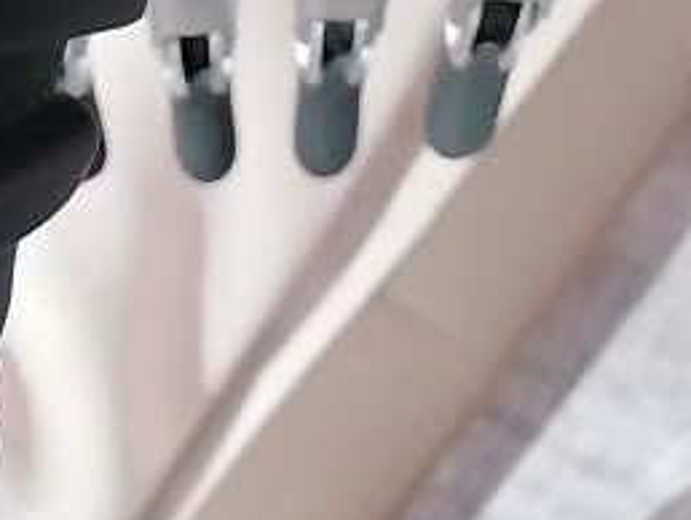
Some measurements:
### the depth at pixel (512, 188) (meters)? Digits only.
0.430

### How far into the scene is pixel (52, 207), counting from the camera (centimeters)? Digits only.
6.3

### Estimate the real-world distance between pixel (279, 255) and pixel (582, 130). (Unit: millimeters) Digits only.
160

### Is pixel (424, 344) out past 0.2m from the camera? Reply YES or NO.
YES

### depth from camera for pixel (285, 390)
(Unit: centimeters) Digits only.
40.5

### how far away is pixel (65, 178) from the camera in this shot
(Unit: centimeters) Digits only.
6.5

